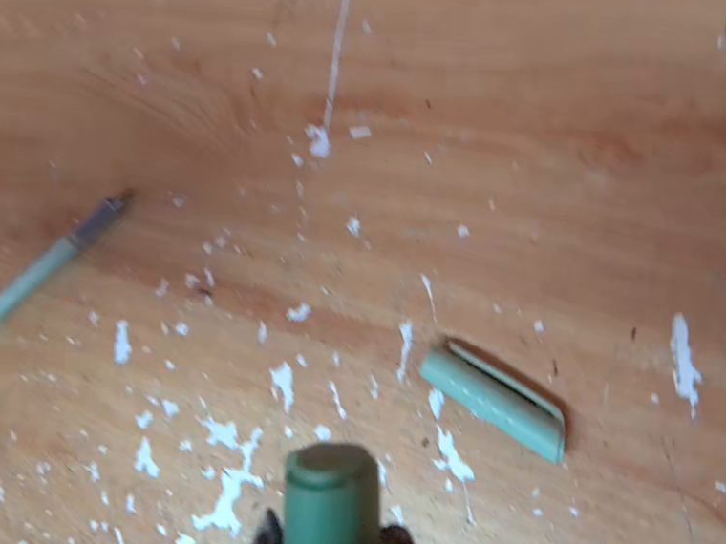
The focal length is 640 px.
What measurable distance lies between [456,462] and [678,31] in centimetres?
18.3

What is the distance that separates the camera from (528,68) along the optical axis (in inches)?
10.82

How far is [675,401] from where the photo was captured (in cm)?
23.5

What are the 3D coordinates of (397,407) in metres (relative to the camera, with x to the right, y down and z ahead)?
(0.013, 0.050, 0.272)

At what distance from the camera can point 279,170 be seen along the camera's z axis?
12.32 inches

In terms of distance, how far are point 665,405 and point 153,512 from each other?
222mm

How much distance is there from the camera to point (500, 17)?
28.3cm

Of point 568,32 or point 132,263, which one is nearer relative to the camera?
point 568,32

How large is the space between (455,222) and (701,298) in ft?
0.31

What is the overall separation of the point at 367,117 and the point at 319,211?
4.8 centimetres

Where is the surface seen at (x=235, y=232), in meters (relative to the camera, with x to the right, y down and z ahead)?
(-0.064, -0.020, 0.316)

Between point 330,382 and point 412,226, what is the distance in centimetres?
7.2

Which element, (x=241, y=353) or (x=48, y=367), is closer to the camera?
(x=241, y=353)

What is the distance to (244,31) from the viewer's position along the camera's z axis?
0.34 m

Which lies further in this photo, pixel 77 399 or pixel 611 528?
pixel 77 399

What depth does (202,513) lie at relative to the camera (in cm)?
29.6

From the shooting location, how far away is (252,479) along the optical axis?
0.29 meters

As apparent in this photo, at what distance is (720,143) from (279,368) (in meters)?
0.20

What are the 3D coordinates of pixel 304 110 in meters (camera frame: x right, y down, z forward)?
(-0.030, -0.077, 0.314)

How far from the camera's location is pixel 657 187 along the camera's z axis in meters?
0.25

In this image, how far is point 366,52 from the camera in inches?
12.10

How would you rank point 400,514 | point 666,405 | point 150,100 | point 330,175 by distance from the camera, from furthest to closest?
1. point 150,100
2. point 330,175
3. point 400,514
4. point 666,405

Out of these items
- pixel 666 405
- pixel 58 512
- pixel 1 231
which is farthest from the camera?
pixel 1 231
